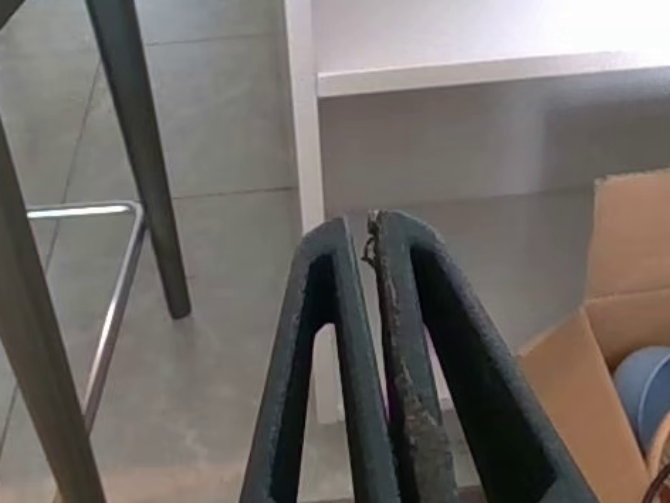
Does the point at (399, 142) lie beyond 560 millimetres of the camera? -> Yes
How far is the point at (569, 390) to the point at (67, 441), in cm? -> 36.5 centimetres
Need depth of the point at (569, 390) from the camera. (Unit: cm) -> 64.2 centimetres
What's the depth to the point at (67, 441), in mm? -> 667 millimetres
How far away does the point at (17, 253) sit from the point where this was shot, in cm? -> 57.0 centimetres
